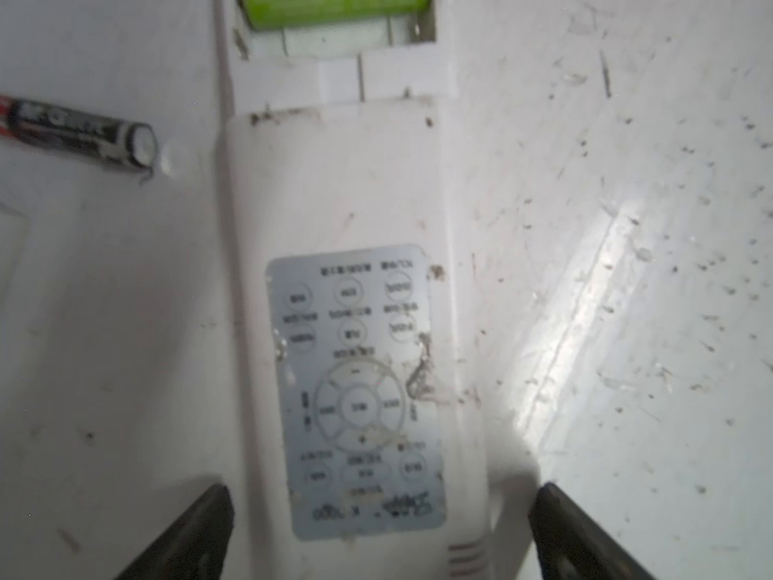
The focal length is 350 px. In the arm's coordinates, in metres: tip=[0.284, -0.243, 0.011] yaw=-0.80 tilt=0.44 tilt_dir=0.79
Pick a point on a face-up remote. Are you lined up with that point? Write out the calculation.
Face-up remote: pixel (351, 323)
Spot straight below the gripper: (379, 502)
Gap right in the picture ≈ -0.006 m
Gap up in the picture ≈ 0.047 m
Picture right, in the arm's axes = (cos(yaw), sin(yaw)) = (cos(-0.80), sin(-0.80)) = (0.697, -0.717)
Picture up, in the arm's axes = (-sin(yaw), cos(yaw)) = (0.717, 0.697)
Move = gap right * picture right + gap up * picture up = -0.006 * (0.697, -0.717) + 0.047 * (0.717, 0.697) = (0.030, 0.037) m
New position = tip + move = (0.284, -0.243) + (0.030, 0.037) = (0.314, -0.206) m
Distance to move = sqrt(0.030^2 + 0.037^2) = 0.048 m
Lined up (within 0.02 m)? 0.048 >= 0.02, so no
